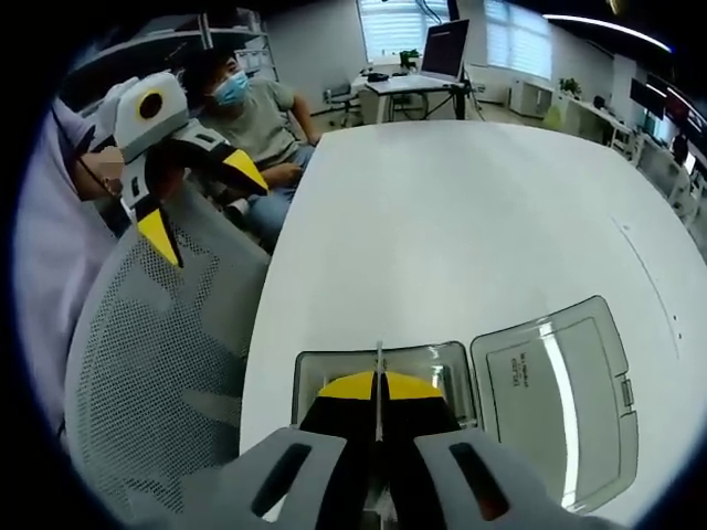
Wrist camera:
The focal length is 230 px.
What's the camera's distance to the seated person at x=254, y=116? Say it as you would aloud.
sixty-nine centimetres

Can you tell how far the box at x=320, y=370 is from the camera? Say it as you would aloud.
fifteen centimetres

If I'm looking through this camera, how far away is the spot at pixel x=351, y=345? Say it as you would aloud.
twenty centimetres

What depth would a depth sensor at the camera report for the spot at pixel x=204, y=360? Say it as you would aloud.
eighteen centimetres

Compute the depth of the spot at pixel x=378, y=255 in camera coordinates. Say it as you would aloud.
twenty-six centimetres

